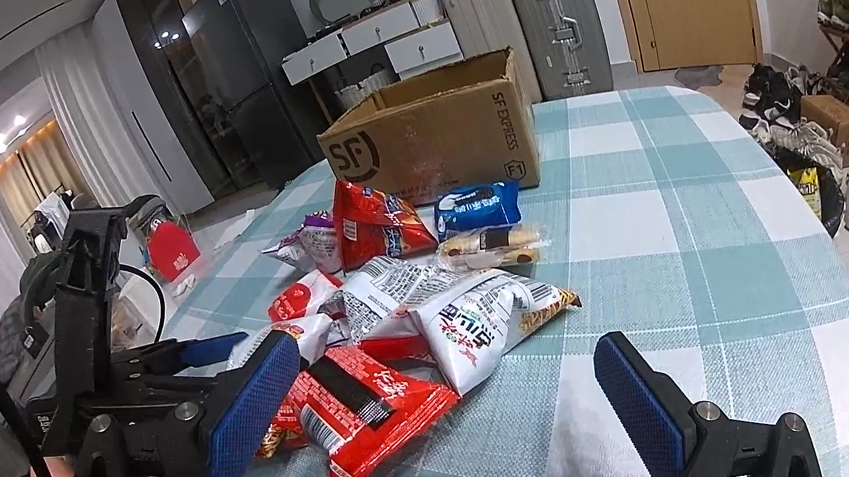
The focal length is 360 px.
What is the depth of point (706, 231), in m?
0.227
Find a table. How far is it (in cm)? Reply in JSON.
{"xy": [693, 240], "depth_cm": 22.6}
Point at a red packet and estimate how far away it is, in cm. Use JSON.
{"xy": [366, 410], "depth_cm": 15.0}
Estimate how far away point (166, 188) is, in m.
3.037
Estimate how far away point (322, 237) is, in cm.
32.5
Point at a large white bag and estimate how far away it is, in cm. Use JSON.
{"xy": [477, 328], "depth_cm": 18.2}
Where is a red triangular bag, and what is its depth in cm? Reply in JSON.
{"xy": [378, 223], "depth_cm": 31.9}
